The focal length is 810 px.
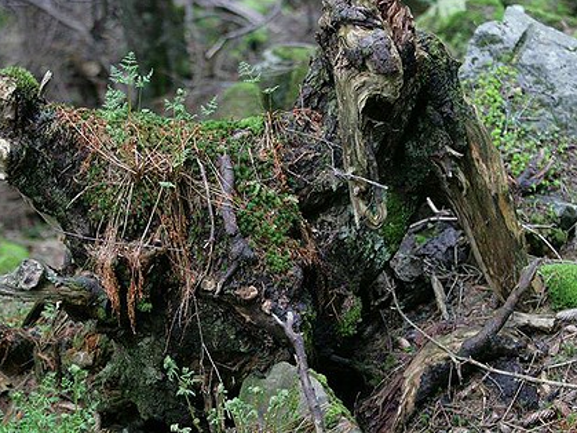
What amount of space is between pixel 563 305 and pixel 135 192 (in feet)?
9.57

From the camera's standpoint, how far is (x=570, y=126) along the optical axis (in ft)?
23.3

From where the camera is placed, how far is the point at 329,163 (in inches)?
193

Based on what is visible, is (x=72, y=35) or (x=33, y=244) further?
(x=72, y=35)

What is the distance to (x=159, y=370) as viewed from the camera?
4.87 metres

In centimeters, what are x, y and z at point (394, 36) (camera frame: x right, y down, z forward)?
(60, -101, 456)

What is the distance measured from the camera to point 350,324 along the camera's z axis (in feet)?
16.8

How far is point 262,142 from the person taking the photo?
196 inches

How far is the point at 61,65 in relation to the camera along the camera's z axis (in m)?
12.4

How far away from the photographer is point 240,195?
4.81 metres

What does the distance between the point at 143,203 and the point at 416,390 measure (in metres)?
1.99

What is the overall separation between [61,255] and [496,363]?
6119 millimetres

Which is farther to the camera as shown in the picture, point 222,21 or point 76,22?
point 222,21

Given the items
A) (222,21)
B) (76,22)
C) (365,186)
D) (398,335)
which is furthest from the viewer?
(222,21)

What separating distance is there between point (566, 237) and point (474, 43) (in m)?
2.30

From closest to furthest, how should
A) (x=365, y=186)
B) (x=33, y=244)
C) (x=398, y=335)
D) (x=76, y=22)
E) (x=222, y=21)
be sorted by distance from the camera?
1. (x=365, y=186)
2. (x=398, y=335)
3. (x=33, y=244)
4. (x=76, y=22)
5. (x=222, y=21)

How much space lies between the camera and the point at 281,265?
4672mm

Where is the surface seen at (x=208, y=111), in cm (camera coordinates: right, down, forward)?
(-48, -64, 493)

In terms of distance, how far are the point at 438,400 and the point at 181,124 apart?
2.31m

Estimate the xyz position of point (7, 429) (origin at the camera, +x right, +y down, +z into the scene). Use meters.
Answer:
(-1.40, 1.06, 4.07)

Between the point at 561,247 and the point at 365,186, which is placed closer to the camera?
the point at 365,186

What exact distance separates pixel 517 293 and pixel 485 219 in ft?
2.20

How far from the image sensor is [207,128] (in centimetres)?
500
